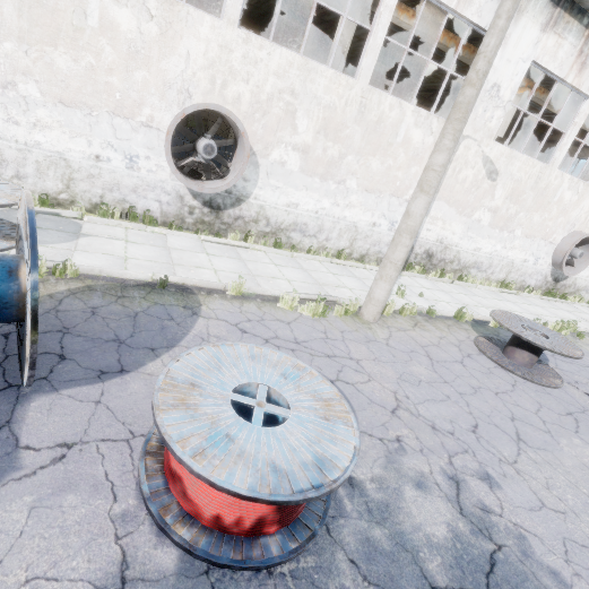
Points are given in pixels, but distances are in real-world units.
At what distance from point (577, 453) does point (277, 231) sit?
895 cm

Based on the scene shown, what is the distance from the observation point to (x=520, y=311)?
1458cm

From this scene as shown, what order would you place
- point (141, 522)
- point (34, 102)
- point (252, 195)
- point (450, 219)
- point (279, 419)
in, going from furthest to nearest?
1. point (450, 219)
2. point (252, 195)
3. point (34, 102)
4. point (279, 419)
5. point (141, 522)

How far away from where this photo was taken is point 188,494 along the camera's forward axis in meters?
3.21

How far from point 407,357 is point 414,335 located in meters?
1.39

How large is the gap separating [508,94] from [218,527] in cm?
1532

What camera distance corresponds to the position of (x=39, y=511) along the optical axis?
291 cm

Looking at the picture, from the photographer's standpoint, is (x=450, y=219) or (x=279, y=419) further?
(x=450, y=219)

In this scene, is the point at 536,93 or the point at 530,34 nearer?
the point at 530,34

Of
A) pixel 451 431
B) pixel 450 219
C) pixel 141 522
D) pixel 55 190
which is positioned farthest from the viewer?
pixel 450 219

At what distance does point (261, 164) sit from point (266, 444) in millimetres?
9049

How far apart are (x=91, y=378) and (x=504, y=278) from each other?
18.1 m

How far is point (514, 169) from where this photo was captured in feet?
47.6

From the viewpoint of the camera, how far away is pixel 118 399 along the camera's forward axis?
4203 millimetres

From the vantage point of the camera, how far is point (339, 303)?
9.23m

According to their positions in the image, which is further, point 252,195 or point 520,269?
point 520,269

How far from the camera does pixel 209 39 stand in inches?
340

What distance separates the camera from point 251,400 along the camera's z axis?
3668 mm

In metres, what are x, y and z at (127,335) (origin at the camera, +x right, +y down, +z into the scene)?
(-2.53, 0.61, 5.33)

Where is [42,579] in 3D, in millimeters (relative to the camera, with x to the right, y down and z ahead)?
(-1820, 2048, 2548)

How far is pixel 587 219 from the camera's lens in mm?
17774

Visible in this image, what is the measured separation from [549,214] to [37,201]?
63.3 feet

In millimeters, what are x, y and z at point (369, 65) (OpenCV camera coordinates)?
(2124, -6628, 10429)
